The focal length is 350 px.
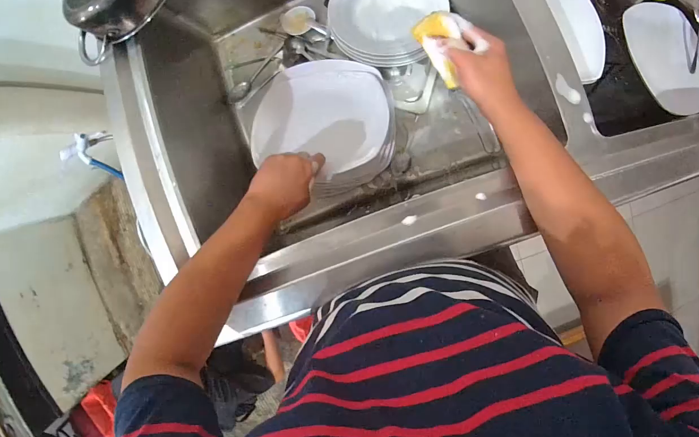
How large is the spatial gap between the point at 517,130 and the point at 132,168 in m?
0.490

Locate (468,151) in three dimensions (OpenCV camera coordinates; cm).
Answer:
(23.4, -13.9, 66.2)

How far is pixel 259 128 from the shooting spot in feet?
1.945

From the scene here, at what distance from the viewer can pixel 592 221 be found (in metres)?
0.278

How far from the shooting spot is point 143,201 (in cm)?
43.0

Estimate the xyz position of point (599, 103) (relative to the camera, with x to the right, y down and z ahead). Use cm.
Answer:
(44.1, -23.4, 49.2)

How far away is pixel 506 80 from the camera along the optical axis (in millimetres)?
328

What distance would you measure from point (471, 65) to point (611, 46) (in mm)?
403

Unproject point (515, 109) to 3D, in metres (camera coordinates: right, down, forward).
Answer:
(0.170, -0.122, 0.328)

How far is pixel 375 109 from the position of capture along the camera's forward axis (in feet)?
1.912

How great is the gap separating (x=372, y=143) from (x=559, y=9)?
1.379 feet

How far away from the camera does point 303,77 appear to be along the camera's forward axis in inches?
24.44

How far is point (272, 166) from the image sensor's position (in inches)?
18.21

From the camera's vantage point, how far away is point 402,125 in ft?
2.209

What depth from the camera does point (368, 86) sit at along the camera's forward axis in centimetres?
59.8
